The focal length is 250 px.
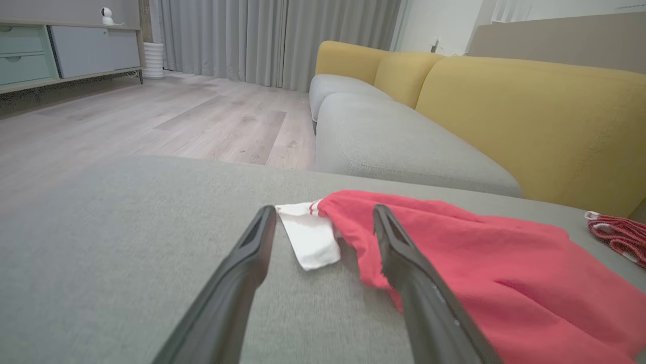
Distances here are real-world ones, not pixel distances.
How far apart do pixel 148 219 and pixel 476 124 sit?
115.2 centimetres

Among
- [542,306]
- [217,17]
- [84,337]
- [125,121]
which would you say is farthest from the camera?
[217,17]

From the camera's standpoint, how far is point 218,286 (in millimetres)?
67

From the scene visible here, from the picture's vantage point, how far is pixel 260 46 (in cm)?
321.5

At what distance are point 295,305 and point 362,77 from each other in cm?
282.2

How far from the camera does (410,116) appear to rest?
3.705ft

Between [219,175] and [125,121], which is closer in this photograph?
[219,175]

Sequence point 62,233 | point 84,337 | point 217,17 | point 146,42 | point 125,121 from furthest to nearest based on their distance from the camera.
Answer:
1. point 217,17
2. point 146,42
3. point 125,121
4. point 62,233
5. point 84,337

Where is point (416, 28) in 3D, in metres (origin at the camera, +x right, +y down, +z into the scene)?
(0.964, -1.714, 2.518)

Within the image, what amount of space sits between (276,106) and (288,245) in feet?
7.87

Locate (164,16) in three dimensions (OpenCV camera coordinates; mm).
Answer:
(-2012, -2229, 2998)

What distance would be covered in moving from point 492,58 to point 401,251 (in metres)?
1.38

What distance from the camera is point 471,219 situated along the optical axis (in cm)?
28.4

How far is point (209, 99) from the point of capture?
2282 mm

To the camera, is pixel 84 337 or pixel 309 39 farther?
pixel 309 39

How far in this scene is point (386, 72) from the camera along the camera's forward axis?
88.61 inches

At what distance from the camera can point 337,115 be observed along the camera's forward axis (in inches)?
40.47

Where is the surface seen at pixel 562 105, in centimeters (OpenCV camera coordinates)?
(67.5, -24.6, 66.4)

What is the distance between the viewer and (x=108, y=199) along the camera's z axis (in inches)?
11.52

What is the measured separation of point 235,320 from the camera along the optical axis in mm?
64

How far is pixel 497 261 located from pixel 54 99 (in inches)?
102.47

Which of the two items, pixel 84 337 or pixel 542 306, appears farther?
pixel 542 306

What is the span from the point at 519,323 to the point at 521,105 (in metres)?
0.87
